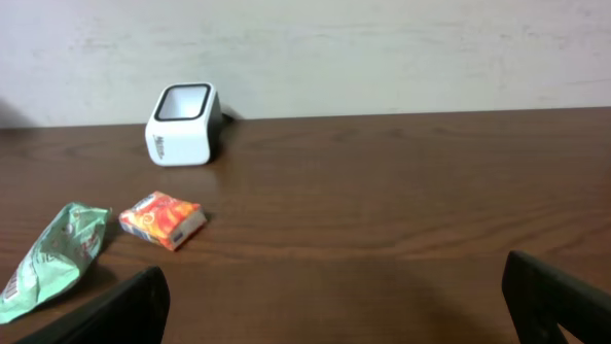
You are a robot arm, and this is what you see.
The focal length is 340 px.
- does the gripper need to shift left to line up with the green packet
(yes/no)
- yes
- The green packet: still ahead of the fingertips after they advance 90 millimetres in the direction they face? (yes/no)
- yes
